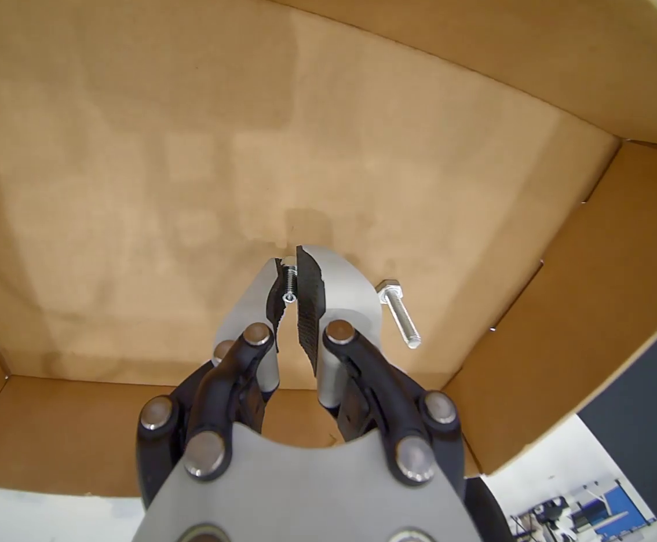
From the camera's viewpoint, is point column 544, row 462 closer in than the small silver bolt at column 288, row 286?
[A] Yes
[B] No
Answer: [B] No
